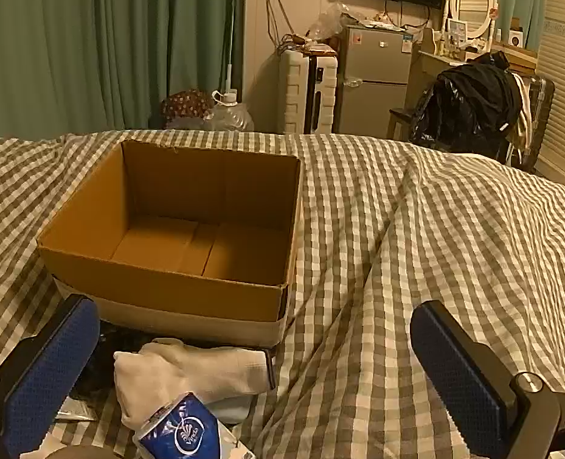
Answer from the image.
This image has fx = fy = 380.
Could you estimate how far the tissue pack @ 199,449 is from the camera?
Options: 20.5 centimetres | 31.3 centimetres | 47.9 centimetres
20.5 centimetres

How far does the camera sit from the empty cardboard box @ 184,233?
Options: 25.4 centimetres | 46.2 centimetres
46.2 centimetres

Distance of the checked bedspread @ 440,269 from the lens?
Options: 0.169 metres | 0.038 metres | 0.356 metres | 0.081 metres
0.356 metres

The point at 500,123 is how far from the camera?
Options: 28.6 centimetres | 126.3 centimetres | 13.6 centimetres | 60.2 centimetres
126.3 centimetres

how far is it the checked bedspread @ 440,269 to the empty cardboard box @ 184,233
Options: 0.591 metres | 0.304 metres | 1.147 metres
0.304 metres

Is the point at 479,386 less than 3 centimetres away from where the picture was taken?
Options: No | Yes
No

